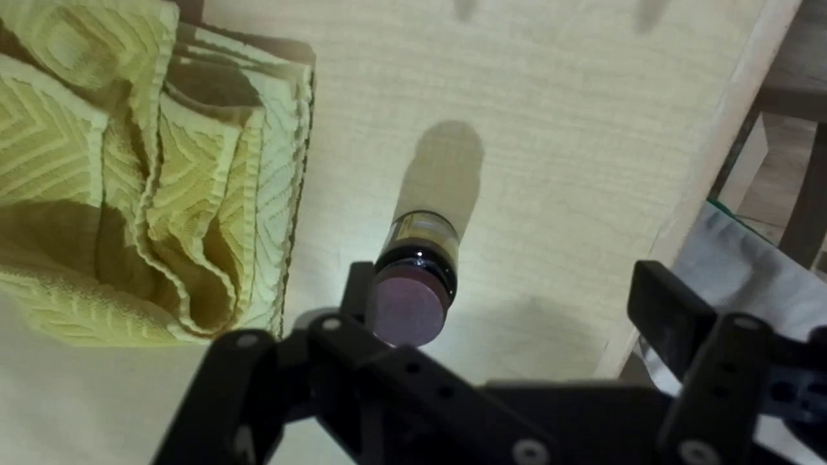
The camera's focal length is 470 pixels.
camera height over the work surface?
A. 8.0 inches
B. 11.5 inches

B

